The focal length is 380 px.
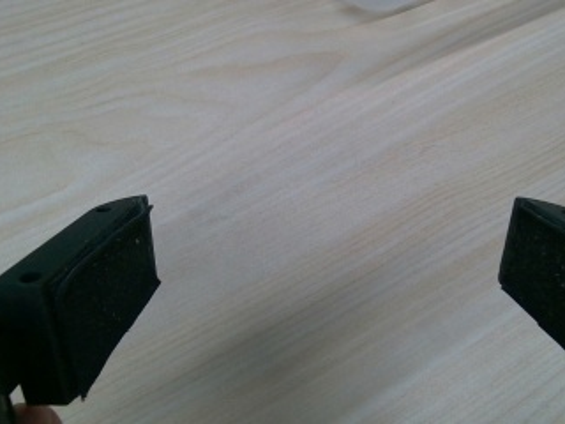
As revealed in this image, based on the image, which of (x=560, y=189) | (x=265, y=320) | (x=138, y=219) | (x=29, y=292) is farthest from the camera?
(x=560, y=189)

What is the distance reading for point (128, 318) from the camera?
89mm

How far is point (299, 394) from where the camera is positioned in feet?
0.42

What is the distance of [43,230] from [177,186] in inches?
2.01

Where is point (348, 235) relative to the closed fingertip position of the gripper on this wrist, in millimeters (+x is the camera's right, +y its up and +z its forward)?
(11, -7, 38)

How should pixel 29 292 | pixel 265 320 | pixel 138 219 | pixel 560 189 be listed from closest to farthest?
1. pixel 29 292
2. pixel 138 219
3. pixel 265 320
4. pixel 560 189

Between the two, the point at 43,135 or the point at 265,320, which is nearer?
the point at 265,320

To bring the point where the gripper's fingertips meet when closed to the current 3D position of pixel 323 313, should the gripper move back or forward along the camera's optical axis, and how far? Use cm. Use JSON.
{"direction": "forward", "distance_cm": 2.8}

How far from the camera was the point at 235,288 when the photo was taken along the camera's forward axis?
0.14 m

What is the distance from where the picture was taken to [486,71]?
179 mm

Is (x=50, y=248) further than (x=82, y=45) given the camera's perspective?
No

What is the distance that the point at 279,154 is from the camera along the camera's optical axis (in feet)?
0.53

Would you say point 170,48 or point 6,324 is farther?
point 170,48

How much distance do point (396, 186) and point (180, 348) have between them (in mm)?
103

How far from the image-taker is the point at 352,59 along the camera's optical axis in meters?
0.18

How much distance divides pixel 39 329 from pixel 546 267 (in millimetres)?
98

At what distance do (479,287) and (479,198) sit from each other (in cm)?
3.7

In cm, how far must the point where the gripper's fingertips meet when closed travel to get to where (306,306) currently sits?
4.4

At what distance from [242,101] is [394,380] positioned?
126 mm

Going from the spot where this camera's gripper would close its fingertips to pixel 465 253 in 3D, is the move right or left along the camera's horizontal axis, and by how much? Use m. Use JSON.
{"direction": "right", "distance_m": 0.057}

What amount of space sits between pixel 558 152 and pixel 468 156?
0.04 m

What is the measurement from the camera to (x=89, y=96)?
0.546 ft

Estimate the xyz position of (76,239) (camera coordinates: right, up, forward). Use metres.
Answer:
(-0.040, -0.005, 0.077)

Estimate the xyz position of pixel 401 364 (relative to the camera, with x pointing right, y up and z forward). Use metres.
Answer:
(0.042, -0.054, 0.133)

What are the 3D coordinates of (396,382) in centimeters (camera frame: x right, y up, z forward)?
(4.0, -5.9, 13.1)

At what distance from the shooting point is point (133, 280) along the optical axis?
0.09 meters

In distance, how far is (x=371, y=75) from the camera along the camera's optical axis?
176 mm
